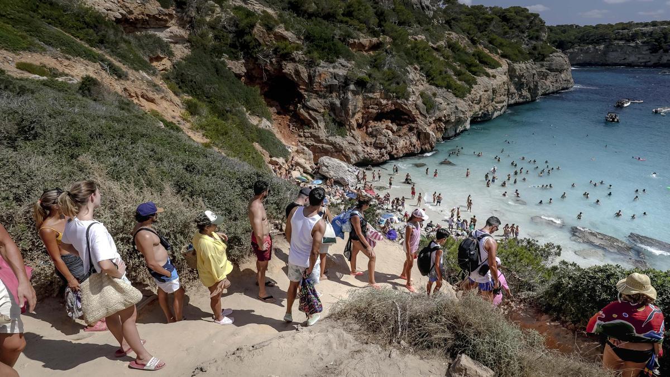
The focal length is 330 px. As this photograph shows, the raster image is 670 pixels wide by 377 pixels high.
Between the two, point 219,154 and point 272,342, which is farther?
point 219,154

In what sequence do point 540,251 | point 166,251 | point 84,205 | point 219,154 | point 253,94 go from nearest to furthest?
point 84,205, point 166,251, point 219,154, point 540,251, point 253,94

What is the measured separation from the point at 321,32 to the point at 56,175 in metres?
28.1

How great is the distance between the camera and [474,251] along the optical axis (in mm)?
4680

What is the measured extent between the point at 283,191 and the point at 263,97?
74.2 feet

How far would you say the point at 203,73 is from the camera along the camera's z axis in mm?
23016

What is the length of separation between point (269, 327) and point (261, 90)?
27.1m

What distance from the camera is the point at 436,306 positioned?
11.5 feet

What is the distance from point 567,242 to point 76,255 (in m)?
22.1

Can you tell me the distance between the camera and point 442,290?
6.03m

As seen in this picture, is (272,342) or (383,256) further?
(383,256)

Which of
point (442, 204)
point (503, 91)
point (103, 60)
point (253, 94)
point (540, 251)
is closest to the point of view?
point (540, 251)

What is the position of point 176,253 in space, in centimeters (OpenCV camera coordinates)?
(-234, 96, 481)

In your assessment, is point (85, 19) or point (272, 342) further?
point (85, 19)

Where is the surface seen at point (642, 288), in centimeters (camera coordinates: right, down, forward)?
(313, 102, 331)

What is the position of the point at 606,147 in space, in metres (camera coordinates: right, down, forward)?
(29.59, -4.44, 35.50)

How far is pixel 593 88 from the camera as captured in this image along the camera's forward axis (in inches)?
2638

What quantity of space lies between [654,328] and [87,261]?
5586mm

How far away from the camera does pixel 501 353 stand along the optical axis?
306 centimetres

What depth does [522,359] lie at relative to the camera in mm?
3035

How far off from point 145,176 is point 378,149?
24.4 m

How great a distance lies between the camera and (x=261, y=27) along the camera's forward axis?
87.7ft

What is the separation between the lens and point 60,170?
5.54 metres
